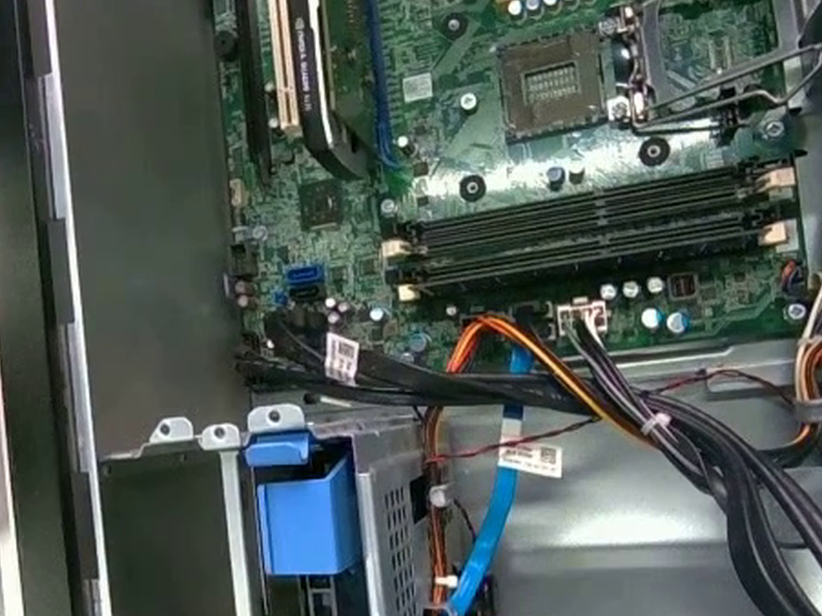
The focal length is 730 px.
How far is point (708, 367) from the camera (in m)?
0.296
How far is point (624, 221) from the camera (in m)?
0.294
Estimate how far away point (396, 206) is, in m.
0.335
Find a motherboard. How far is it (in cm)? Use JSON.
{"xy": [534, 137], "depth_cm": 31.2}
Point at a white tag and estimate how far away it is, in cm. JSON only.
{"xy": [339, 347], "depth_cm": 26.8}
